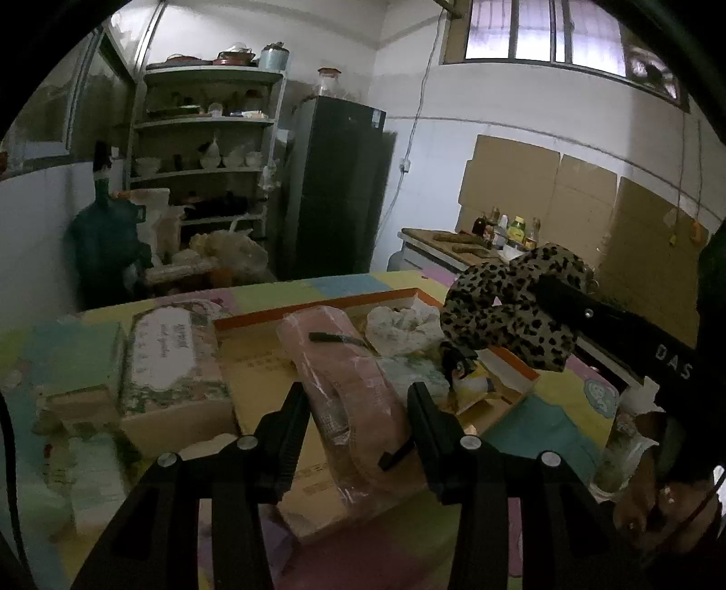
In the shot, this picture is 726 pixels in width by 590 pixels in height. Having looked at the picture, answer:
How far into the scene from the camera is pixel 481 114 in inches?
49.87

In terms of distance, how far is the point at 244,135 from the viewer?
1.578 metres

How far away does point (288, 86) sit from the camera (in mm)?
1587

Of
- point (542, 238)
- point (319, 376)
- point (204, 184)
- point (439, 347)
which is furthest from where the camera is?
point (204, 184)

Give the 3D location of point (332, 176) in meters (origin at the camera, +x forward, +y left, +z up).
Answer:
(1.746, 0.196, 0.970)

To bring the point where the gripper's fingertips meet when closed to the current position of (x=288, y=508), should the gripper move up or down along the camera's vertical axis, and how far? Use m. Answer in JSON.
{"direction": "down", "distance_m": 0.093}

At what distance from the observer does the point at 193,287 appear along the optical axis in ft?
2.752

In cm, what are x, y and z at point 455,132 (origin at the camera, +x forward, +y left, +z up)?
(145.7, -62.3, 120.5)

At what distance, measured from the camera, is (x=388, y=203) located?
210.6cm

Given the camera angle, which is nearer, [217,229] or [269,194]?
[217,229]

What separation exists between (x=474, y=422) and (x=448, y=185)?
175.0 cm

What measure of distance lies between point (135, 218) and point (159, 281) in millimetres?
241

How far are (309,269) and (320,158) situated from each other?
2.711 feet

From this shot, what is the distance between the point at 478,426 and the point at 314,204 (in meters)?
1.844

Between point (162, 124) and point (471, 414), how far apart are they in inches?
79.25

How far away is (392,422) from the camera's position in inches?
4.12

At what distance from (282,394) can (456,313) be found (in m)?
0.165

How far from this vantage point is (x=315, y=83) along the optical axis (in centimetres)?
166.1

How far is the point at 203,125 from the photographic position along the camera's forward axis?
4.309ft

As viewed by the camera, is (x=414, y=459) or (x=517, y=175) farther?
(x=517, y=175)

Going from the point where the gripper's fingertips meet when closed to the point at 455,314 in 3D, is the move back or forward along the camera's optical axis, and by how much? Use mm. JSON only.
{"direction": "forward", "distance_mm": 67}

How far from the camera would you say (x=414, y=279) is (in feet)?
1.835

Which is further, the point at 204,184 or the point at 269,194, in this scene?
the point at 269,194

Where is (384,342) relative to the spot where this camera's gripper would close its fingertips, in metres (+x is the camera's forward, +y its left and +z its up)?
(0.181, -0.027, 0.005)

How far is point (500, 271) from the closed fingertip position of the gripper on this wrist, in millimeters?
133

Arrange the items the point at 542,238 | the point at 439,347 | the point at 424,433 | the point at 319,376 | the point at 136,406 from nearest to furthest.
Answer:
the point at 424,433 < the point at 319,376 < the point at 136,406 < the point at 439,347 < the point at 542,238

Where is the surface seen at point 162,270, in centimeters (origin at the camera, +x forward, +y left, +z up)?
(76.8, 67.7, 15.7)
